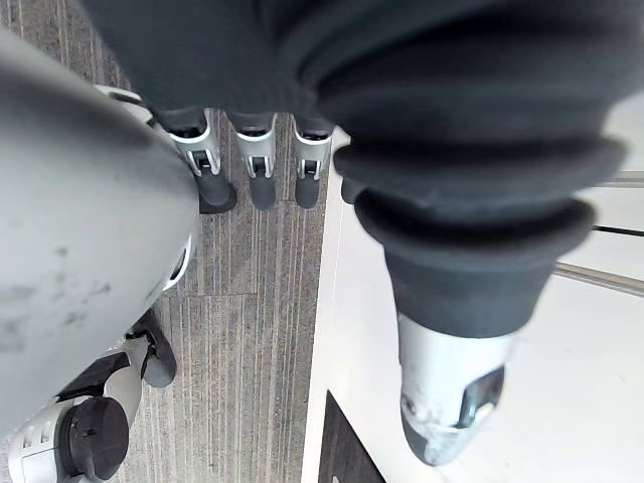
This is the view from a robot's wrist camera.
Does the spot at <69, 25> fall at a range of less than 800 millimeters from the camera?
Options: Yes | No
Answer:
Yes
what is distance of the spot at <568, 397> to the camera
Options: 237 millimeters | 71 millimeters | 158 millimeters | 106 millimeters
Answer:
237 millimeters
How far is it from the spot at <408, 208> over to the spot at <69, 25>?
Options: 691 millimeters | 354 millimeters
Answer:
691 millimeters
